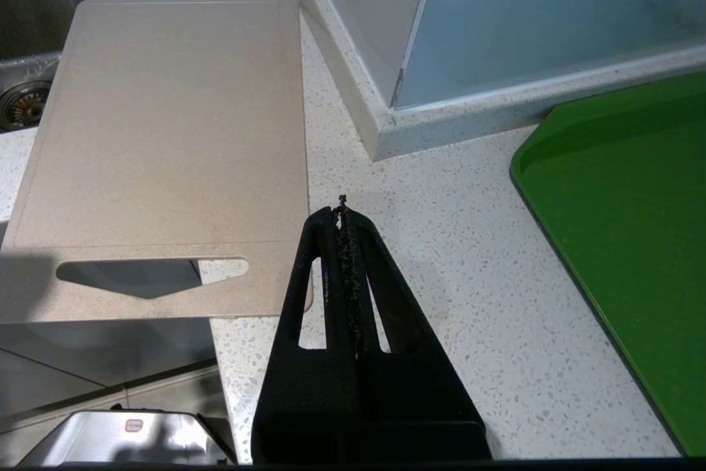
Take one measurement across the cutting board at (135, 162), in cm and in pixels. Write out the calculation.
Actual size ~ 24.6 cm
Endpoints: (28, 162), (305, 162)
Size in pixels = 305 - 28 = 277 px
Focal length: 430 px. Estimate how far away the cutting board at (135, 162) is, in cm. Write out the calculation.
Depth = focal length * actual size / size in pixels = 430 * 24.6 / 277 = 38.2 cm
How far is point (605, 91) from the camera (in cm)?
38.8
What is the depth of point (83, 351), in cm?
70.4
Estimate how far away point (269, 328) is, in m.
0.30
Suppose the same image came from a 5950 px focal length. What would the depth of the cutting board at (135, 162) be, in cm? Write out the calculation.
Depth = focal length * actual size / size in pixels = 5950 * 24.6 / 277 = 528.4 cm
